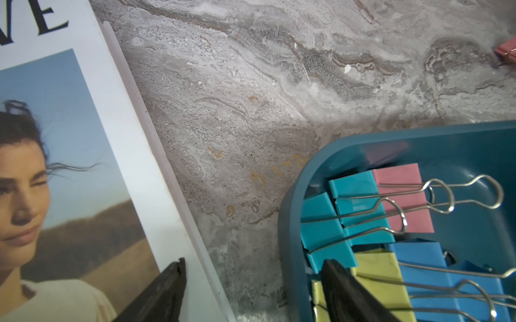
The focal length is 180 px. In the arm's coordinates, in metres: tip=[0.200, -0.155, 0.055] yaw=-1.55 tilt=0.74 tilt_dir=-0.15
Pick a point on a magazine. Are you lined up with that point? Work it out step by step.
Magazine: at (97, 225)
Going straight down, the gripper lands at: (246, 246)
Offset right in the picture ≈ -0.082 m
Offset up in the picture ≈ 0.019 m
Picture right, in the arm's axes = (cos(yaw), sin(yaw)) = (cos(-1.55), sin(-1.55)) = (0.021, -1.000)
Picture up, in the arm's axes = (-sin(yaw), cos(yaw)) = (1.000, 0.021)
Move = offset right * picture right + offset up * picture up = -0.082 * (0.021, -1.000) + 0.019 * (1.000, 0.021) = (0.017, 0.082) m
Target = tip + move = (0.200, -0.155) + (0.017, 0.082) = (0.217, -0.073) m
Distance to move = sqrt(0.017^2 + 0.082^2) = 0.084 m
Lined up (within 0.02 m)? 0.084 >= 0.02, so no
